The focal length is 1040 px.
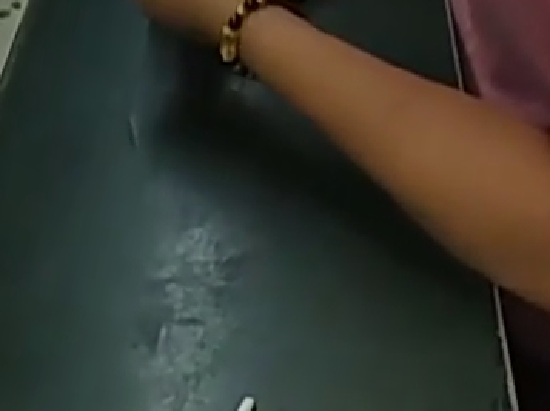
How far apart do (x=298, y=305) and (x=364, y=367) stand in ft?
0.167

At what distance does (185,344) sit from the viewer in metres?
0.511

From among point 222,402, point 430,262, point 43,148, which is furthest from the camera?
point 43,148

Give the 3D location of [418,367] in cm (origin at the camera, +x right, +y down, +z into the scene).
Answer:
(6.8, 7.7, 49.1)

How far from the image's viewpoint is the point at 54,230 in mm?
575

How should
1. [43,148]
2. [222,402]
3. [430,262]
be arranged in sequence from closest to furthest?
1. [222,402]
2. [430,262]
3. [43,148]

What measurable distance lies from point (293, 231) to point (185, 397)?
0.121 m

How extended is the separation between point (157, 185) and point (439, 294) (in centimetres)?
18.2

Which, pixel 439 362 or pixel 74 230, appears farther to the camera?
pixel 74 230

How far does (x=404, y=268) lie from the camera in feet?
1.772

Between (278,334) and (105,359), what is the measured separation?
8.7cm

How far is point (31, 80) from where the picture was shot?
65.4 centimetres

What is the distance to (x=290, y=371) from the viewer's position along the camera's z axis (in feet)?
1.590

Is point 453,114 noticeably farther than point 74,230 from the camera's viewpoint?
No

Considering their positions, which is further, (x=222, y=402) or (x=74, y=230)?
(x=74, y=230)

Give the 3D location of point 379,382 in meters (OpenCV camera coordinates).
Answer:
(0.049, 0.083, 0.483)

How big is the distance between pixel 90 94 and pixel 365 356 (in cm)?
28.3

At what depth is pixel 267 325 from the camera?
1.676 ft

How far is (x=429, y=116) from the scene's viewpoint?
522 mm

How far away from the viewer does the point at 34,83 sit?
0.652 meters

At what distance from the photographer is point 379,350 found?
0.497 m

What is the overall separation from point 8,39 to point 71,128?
0.138 m

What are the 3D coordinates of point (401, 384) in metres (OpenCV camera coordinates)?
(0.059, 0.084, 0.483)
